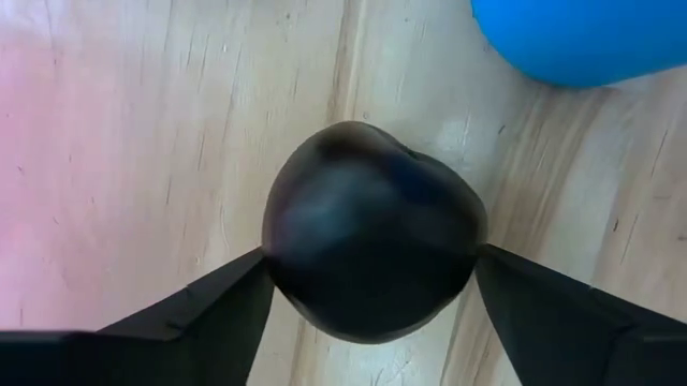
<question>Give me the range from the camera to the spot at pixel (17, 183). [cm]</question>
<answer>12.4cm</answer>
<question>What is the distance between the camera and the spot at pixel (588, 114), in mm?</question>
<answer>112mm</answer>
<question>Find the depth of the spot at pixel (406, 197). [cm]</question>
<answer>8.5cm</answer>
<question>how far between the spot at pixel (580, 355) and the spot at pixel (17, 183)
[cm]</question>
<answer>17.6cm</answer>
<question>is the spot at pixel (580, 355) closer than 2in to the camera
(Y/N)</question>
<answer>N</answer>
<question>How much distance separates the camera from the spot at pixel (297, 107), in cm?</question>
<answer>11.6cm</answer>
